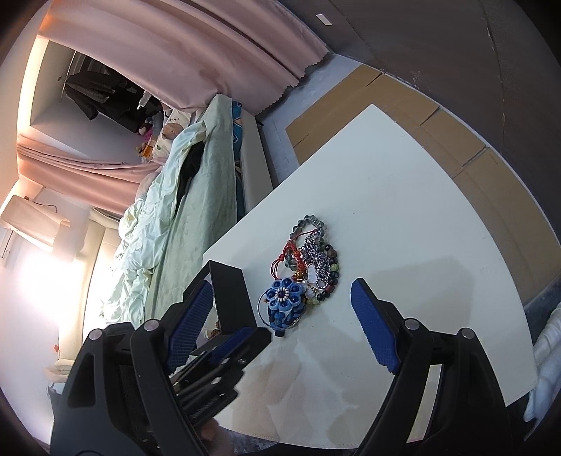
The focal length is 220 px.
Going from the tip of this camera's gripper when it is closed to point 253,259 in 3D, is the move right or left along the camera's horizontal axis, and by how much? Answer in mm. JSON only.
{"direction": "left", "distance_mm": 44}

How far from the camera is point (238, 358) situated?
15.1cm

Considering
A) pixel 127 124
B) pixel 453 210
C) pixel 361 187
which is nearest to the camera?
pixel 453 210

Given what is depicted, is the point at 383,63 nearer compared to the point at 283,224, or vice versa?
the point at 283,224

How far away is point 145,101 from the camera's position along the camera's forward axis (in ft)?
4.47

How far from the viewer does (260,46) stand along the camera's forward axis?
3.650 feet

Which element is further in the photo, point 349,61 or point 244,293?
point 349,61

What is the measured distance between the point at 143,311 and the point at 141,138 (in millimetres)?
2312

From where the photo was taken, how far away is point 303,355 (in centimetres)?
20.6

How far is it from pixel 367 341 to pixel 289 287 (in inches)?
3.99

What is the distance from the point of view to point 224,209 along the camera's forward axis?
2.104 feet

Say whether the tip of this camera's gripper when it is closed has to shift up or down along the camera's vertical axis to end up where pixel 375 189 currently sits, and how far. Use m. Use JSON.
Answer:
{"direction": "up", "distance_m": 0.074}

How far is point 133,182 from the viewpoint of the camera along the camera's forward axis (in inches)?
70.59

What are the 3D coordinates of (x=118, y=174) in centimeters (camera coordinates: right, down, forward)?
(-160.0, -50.0, 163.8)

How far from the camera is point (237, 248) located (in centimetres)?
37.4

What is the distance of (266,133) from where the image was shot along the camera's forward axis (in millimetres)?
1517

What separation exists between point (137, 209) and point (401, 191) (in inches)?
64.93

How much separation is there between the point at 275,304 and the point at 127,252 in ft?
4.43

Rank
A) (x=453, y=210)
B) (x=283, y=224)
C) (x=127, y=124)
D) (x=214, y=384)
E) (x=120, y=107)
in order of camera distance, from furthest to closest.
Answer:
(x=127, y=124), (x=120, y=107), (x=283, y=224), (x=453, y=210), (x=214, y=384)

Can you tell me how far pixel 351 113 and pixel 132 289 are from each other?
142.2 cm

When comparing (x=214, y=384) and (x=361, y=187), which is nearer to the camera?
(x=214, y=384)

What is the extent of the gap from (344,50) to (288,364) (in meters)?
1.59

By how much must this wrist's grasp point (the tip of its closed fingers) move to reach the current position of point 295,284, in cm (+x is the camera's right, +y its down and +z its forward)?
(1.5, 2.8, 9.8)

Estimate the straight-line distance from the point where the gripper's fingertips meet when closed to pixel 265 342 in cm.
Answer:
8.3

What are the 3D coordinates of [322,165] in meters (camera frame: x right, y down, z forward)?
(0.057, -0.082, 0.287)

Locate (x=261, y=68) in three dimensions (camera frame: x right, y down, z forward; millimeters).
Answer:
(-145, -1131, 1258)

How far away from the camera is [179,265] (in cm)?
58.0
